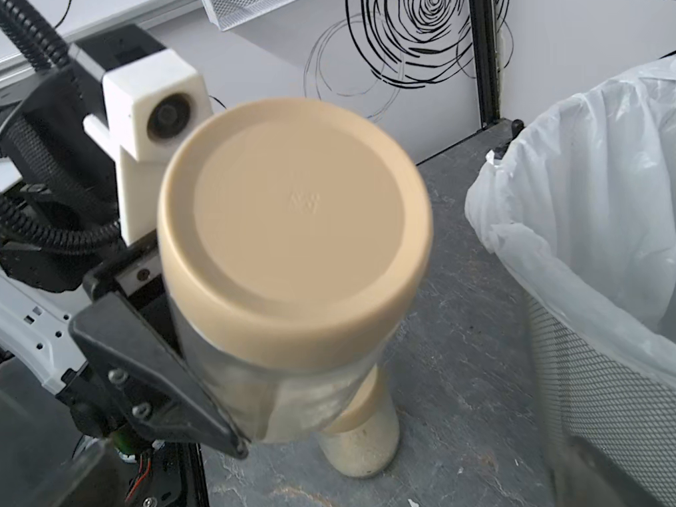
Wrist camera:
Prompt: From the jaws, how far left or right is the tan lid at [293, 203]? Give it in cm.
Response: Left: 1.4 cm.

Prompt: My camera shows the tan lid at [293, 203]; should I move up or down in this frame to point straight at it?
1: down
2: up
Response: 2: up

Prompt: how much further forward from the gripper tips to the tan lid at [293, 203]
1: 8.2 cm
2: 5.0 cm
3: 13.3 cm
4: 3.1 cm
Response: 2: 5.0 cm

